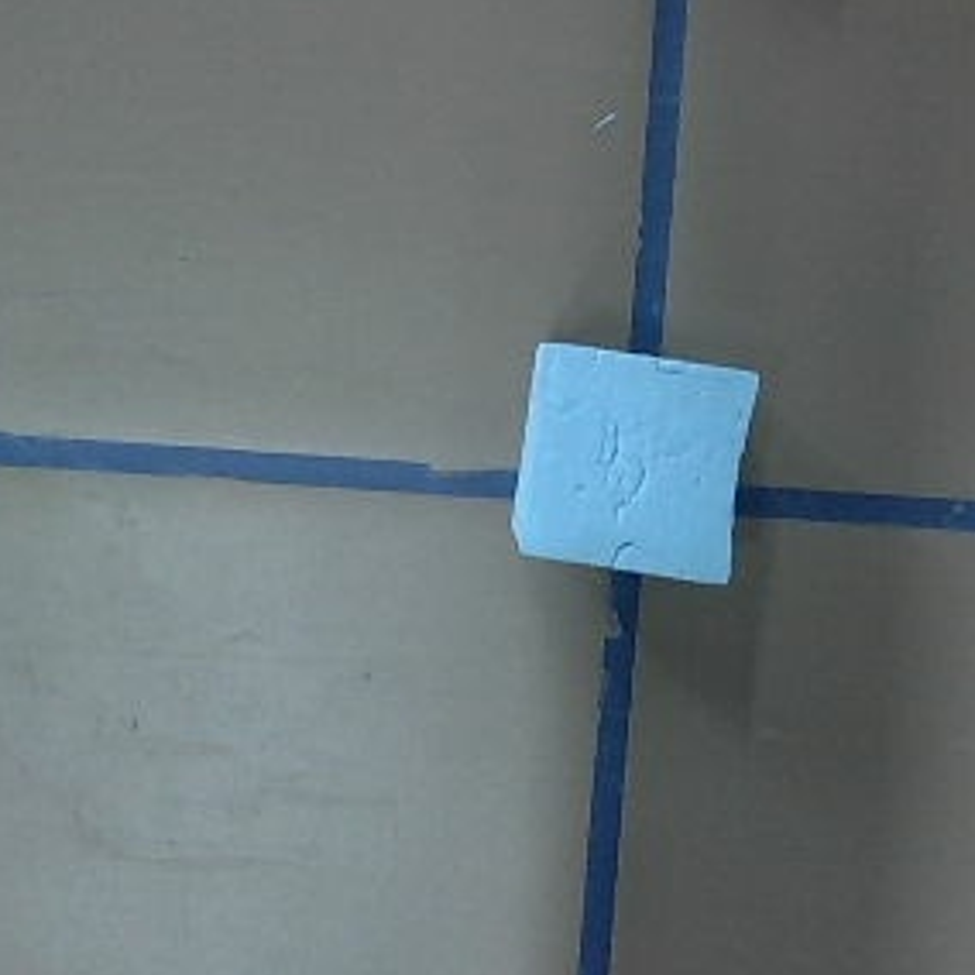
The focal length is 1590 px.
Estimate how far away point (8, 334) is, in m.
0.496
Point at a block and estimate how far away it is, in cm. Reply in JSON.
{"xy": [633, 444], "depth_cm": 43.5}
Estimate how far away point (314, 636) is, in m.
0.501
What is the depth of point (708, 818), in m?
0.503
